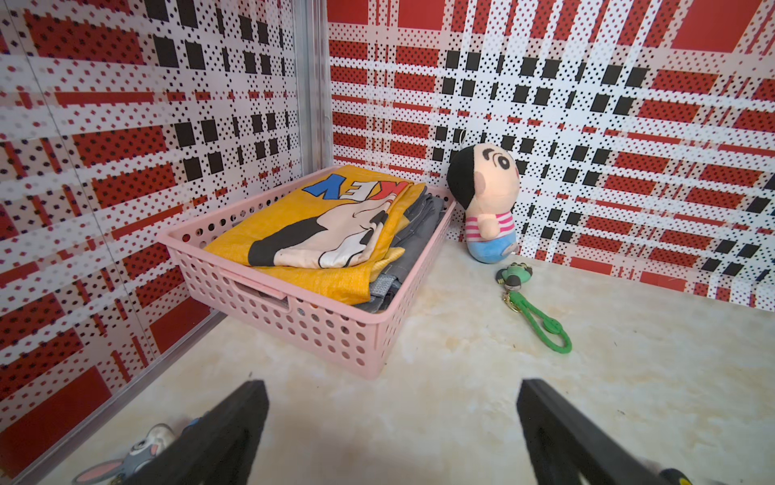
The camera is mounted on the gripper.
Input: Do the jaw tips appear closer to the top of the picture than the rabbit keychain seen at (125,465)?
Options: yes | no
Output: yes
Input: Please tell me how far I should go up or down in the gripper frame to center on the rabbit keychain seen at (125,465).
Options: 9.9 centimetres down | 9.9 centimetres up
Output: 9.9 centimetres down
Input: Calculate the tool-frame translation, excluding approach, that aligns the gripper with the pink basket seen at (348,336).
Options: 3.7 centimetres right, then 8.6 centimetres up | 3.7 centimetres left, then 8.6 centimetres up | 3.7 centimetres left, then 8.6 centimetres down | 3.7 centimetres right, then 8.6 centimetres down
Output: 3.7 centimetres left, then 8.6 centimetres down
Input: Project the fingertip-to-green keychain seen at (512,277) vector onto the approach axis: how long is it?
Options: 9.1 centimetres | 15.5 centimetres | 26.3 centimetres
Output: 26.3 centimetres
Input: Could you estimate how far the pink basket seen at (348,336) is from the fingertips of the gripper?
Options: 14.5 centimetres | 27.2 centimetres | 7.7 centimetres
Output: 14.5 centimetres
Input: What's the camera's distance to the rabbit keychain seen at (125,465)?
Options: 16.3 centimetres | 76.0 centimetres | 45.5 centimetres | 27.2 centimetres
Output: 16.3 centimetres
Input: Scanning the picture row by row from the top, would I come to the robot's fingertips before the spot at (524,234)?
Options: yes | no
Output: no
